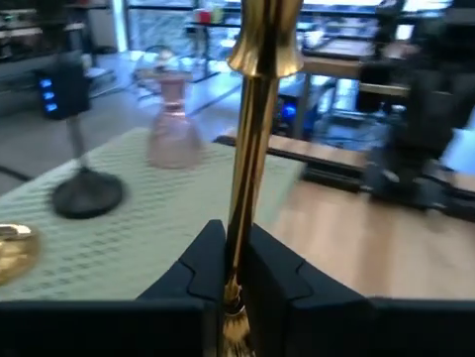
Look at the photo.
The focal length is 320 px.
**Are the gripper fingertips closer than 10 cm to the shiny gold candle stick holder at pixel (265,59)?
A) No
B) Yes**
B

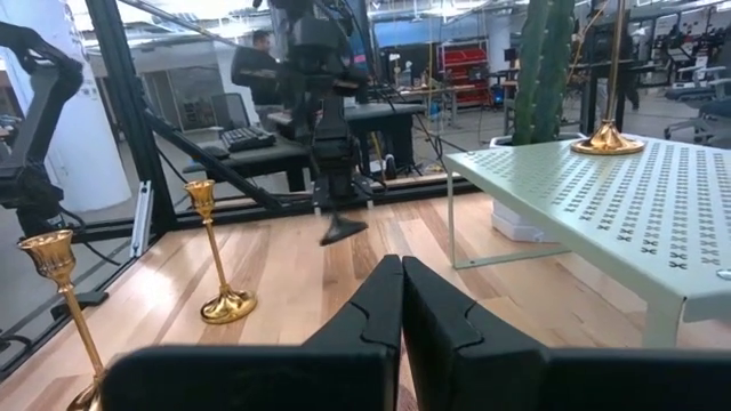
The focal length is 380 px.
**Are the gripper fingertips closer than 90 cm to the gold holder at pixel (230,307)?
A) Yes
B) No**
A

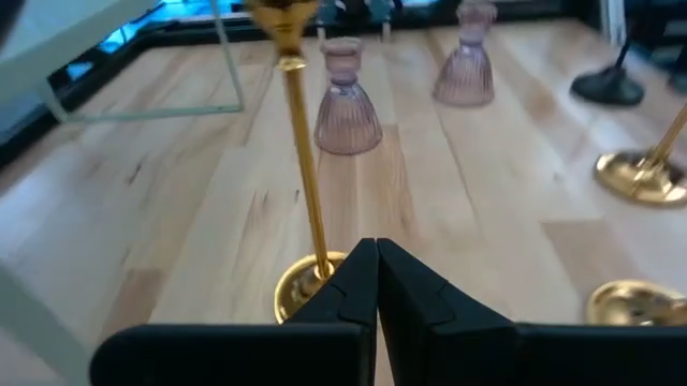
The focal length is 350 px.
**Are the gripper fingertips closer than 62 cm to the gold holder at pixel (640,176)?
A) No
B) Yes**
B

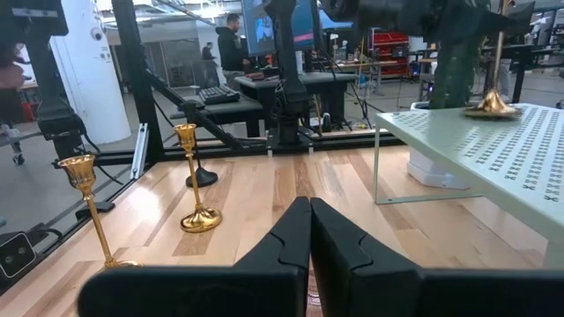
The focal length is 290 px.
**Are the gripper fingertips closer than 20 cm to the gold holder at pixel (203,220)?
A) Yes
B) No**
B

